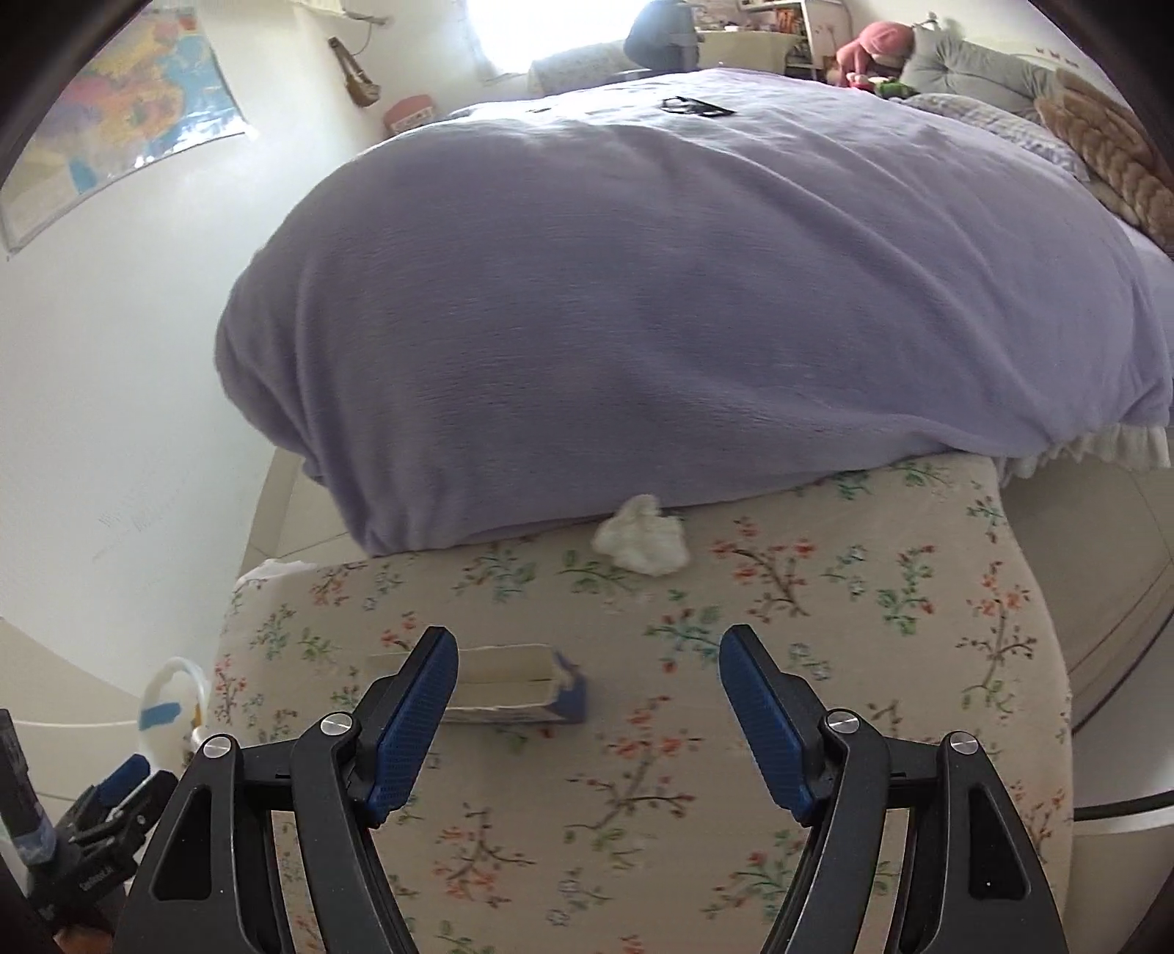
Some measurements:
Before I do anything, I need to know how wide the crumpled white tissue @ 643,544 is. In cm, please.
4.3 cm

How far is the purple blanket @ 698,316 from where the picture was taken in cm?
18.1 cm

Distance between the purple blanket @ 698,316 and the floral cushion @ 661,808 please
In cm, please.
21.9 cm

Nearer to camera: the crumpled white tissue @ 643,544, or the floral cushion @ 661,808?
The floral cushion

